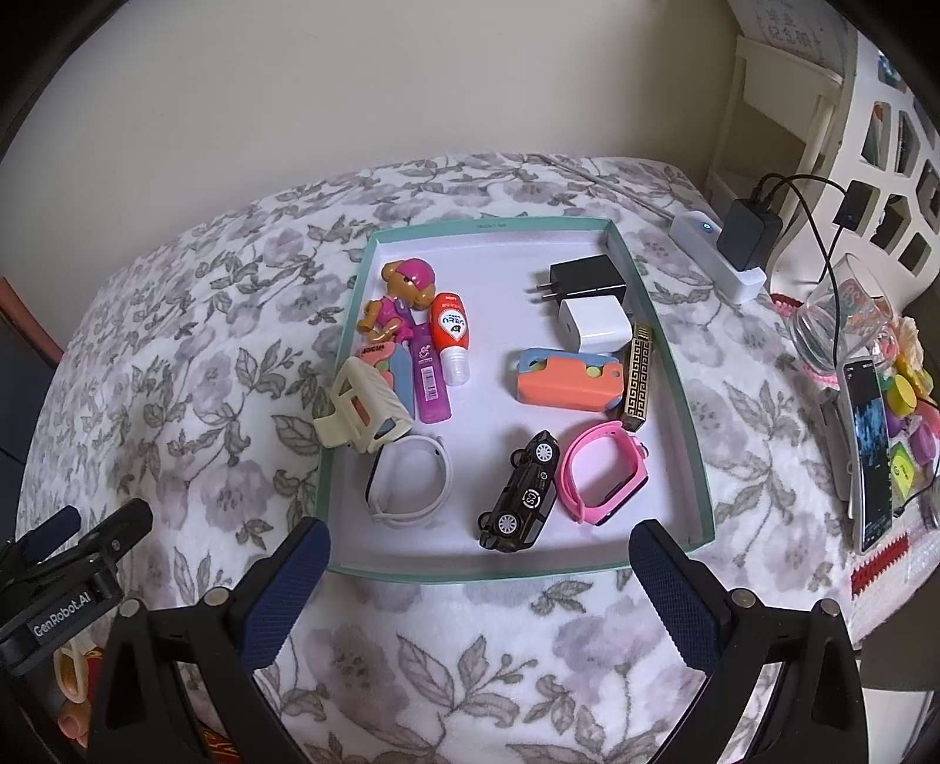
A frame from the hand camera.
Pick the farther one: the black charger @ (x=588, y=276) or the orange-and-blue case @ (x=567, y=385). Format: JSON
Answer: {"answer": "black charger"}
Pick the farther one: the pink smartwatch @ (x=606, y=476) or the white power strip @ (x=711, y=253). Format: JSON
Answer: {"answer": "white power strip"}
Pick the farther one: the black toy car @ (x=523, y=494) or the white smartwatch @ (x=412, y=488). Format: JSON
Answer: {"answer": "white smartwatch"}
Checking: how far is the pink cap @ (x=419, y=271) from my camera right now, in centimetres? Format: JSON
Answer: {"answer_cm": 26.0}
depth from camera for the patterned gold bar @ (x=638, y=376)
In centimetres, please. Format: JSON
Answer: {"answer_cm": 22.2}
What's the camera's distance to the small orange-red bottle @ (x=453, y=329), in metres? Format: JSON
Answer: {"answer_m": 0.249}
